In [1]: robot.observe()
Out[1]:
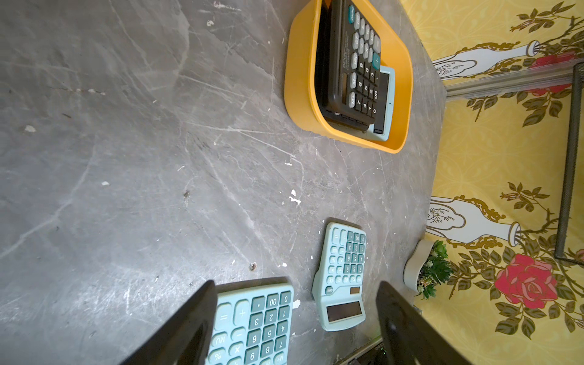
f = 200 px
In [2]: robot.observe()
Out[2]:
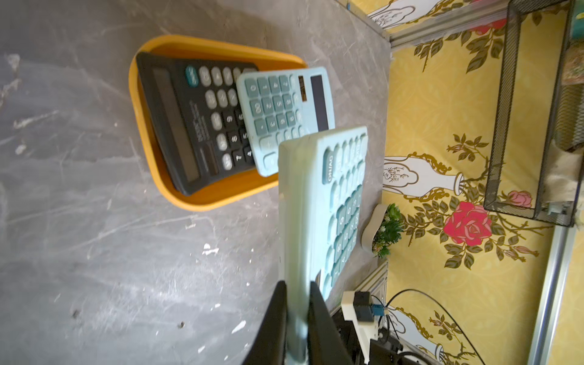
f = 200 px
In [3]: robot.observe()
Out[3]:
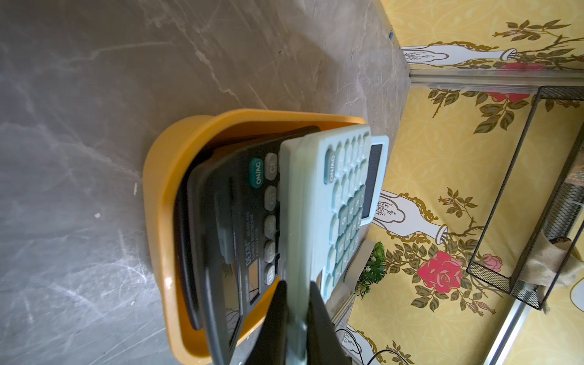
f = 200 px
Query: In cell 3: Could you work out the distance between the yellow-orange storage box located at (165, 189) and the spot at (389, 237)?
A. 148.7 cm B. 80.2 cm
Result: B. 80.2 cm
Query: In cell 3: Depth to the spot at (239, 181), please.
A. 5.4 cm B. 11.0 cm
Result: B. 11.0 cm
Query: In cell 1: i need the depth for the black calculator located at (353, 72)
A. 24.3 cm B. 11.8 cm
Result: A. 24.3 cm
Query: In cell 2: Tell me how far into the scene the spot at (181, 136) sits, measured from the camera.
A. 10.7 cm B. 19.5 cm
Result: B. 19.5 cm
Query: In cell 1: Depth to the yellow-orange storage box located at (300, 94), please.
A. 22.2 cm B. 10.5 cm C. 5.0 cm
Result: A. 22.2 cm
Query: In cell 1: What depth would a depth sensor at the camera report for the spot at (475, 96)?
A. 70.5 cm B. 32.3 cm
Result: A. 70.5 cm
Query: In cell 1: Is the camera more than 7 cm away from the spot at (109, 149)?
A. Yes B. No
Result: A. Yes
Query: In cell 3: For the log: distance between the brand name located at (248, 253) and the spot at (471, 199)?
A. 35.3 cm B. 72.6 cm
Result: B. 72.6 cm
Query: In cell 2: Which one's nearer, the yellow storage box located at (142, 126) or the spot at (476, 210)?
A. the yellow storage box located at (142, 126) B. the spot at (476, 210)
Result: A. the yellow storage box located at (142, 126)
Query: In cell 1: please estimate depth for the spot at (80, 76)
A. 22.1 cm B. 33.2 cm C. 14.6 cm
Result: C. 14.6 cm
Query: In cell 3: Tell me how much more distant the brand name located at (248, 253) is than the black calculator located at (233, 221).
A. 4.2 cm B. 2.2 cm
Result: B. 2.2 cm
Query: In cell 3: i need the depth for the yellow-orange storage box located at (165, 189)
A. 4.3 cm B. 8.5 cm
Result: B. 8.5 cm
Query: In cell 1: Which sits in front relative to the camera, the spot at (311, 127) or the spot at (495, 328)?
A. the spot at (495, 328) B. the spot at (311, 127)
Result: B. the spot at (311, 127)
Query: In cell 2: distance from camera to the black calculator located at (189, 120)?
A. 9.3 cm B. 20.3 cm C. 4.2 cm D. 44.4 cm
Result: B. 20.3 cm
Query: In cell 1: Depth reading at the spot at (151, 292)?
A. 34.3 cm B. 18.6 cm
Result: B. 18.6 cm
